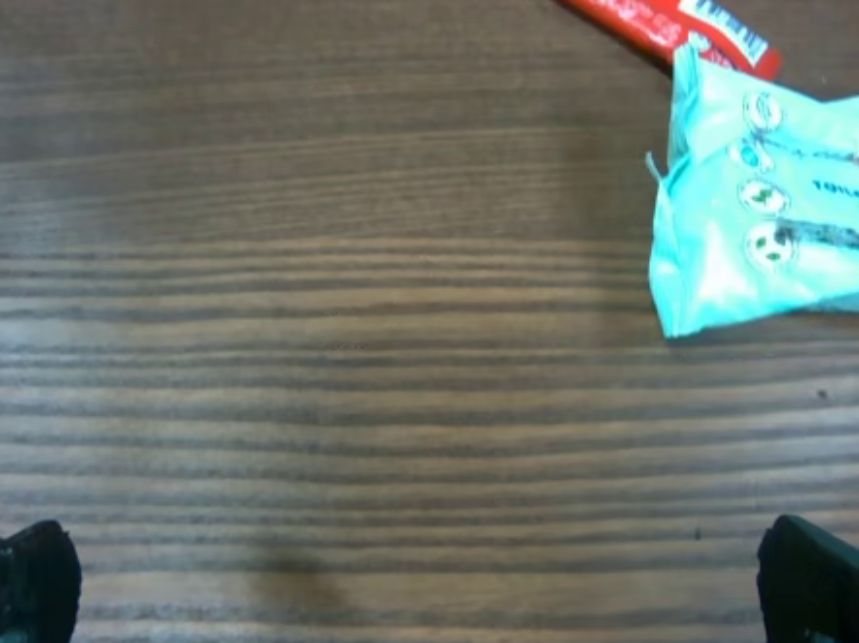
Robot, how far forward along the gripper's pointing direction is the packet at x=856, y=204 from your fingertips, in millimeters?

~99 millimeters

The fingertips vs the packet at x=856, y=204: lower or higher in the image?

lower

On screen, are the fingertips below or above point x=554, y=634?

above

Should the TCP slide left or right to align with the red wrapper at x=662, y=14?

right

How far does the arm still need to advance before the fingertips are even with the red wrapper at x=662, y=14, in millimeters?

~159 millimeters

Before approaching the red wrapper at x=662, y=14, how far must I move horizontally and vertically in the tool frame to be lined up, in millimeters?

right: 75 millimeters / up: 76 millimeters

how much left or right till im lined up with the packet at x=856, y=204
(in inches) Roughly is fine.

right: 5 inches

